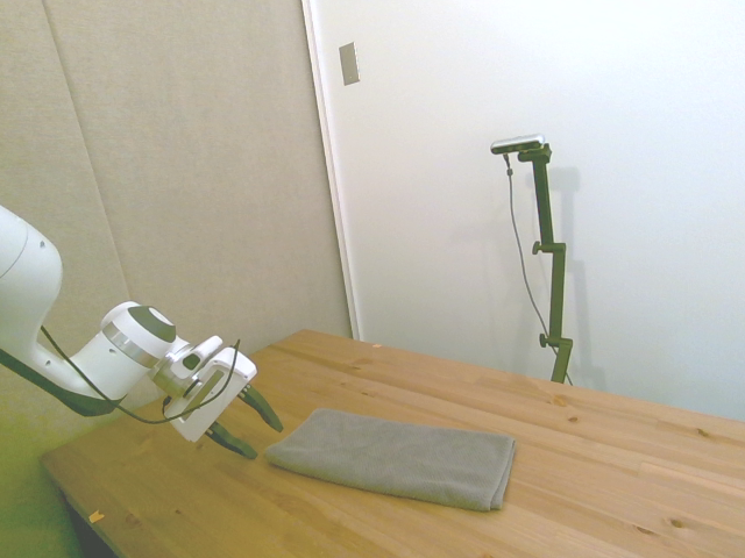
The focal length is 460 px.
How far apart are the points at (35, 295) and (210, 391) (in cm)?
33.8
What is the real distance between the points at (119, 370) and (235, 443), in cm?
25.4
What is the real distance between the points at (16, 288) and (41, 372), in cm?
15.3
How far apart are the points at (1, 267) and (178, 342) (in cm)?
34.8
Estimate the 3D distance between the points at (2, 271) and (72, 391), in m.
0.24
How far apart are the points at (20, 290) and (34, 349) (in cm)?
10.9
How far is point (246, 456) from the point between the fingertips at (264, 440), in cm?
4.7
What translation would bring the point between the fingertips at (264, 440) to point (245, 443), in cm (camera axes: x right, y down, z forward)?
-4.1, 1.3, 1.9
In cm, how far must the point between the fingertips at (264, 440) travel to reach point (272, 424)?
4.9
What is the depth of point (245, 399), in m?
0.79
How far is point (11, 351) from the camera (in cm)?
55.5
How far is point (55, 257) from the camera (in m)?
0.54
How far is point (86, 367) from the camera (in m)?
0.67
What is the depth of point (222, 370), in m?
0.78
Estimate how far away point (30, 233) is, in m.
0.52
